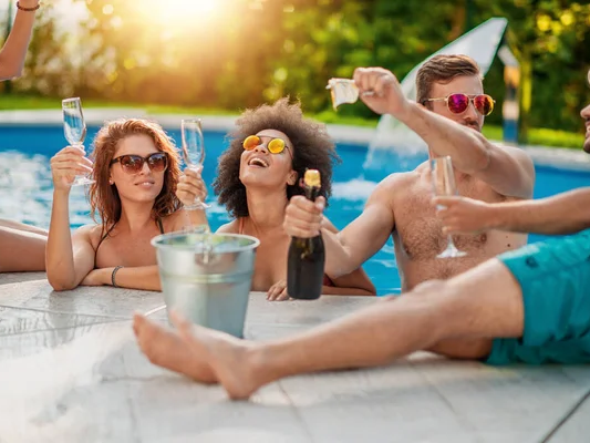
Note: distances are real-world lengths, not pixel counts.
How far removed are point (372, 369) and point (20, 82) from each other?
1590cm

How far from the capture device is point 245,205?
4.53 m

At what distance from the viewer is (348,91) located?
3.24 metres

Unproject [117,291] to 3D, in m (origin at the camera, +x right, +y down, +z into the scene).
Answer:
(-0.82, 0.33, 3.97)

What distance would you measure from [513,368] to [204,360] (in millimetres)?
1104

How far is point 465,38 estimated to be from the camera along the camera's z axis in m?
12.6

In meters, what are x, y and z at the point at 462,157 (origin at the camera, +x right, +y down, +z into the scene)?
(0.66, -0.25, 3.41)

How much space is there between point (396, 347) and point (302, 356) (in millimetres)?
302

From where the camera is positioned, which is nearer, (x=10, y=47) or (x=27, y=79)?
(x=10, y=47)

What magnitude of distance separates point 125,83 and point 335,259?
46.6ft

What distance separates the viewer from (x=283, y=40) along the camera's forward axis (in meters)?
16.0

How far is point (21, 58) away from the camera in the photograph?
4808 mm

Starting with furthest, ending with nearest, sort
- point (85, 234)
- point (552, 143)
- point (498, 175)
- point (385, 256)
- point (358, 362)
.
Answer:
point (552, 143) → point (385, 256) → point (85, 234) → point (498, 175) → point (358, 362)

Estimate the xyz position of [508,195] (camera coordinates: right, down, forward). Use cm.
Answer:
(96, -12, 388)

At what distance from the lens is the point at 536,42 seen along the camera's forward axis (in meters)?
14.7

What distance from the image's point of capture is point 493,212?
2967 mm

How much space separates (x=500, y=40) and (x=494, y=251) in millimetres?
8316

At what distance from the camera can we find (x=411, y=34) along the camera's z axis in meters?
14.7

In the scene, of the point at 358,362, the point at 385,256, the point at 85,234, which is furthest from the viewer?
the point at 385,256

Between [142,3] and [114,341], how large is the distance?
47.1ft

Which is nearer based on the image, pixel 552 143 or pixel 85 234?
pixel 85 234

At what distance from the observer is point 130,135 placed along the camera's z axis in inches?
166

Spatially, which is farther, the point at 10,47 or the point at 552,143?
the point at 552,143
